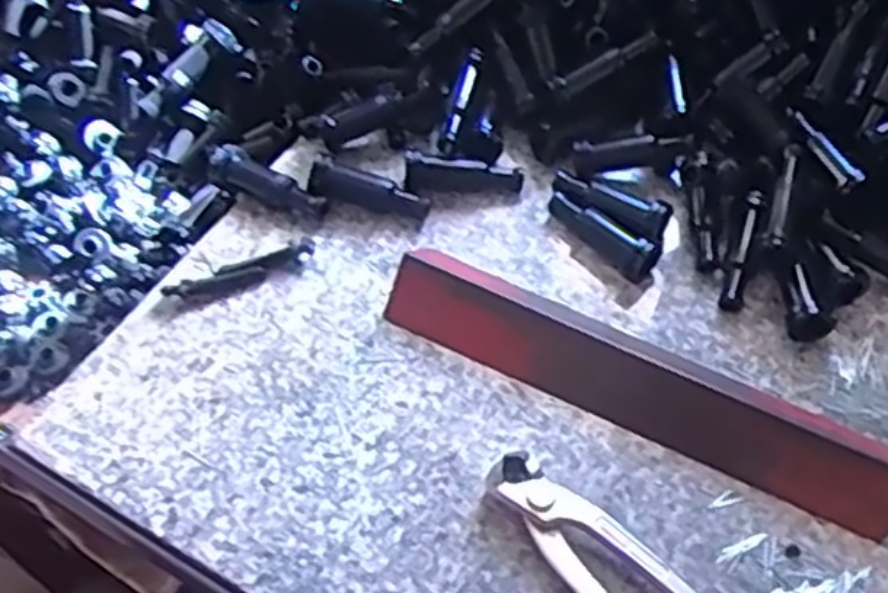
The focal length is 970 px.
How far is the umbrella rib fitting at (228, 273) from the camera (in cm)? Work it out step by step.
Edge pixels: (163, 296), (314, 247)
True size ≈ 8.1 cm
Apparent size = √((314 - 163)² + (296 - 247)²) = 159 px
Distance = focal length · true size / apparent size = 970 · 8.1 / 159 = 49.4 cm
